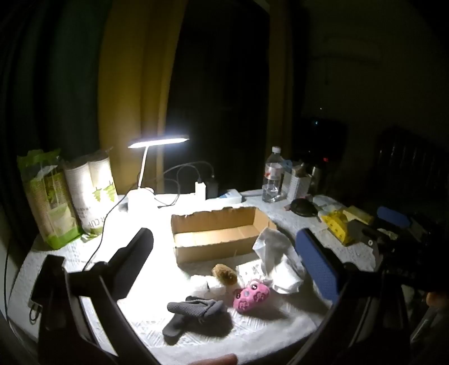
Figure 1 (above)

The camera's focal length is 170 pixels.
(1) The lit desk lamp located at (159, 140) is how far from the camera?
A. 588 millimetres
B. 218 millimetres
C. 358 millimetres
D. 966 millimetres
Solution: C
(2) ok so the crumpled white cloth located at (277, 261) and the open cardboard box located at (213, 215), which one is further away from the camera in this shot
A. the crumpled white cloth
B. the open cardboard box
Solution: B
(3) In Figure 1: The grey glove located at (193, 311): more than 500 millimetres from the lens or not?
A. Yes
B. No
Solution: B
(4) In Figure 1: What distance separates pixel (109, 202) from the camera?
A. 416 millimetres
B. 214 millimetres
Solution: A
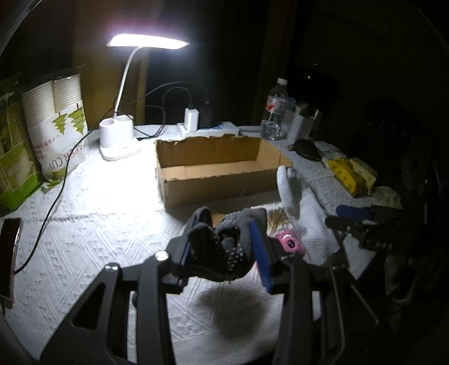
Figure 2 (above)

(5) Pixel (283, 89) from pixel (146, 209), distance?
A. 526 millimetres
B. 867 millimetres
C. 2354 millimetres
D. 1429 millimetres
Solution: A
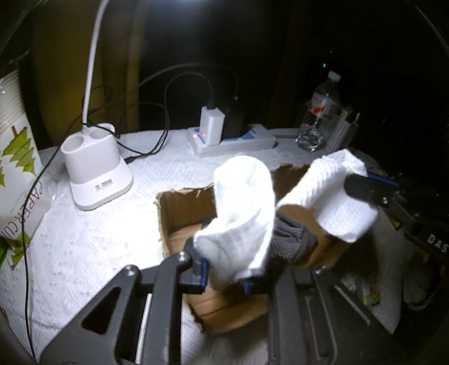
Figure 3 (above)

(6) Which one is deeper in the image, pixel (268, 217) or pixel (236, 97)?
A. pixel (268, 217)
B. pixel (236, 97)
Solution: B
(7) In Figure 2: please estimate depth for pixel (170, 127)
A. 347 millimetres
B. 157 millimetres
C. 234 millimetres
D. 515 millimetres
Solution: D
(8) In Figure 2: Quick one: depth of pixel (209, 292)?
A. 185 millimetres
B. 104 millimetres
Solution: A
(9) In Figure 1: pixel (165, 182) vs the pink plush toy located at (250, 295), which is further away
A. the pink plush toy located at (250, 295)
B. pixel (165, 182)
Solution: B
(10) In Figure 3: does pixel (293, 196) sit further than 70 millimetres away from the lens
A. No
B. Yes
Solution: B
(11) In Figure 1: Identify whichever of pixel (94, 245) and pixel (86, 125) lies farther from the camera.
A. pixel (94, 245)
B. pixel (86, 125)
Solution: B
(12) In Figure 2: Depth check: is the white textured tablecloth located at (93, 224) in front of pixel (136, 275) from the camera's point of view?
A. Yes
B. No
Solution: B
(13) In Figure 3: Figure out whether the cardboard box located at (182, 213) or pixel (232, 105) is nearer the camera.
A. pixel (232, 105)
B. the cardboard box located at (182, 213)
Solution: B
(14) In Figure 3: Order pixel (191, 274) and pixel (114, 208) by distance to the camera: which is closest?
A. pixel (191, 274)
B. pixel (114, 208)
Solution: A
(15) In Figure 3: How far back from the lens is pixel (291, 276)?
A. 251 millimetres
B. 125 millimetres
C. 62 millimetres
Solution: C
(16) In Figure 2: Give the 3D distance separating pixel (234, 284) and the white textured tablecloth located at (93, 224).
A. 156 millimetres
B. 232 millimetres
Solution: B
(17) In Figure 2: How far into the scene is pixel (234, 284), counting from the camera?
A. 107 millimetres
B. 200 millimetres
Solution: B
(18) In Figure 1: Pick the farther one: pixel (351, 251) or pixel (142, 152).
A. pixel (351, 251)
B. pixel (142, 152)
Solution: B
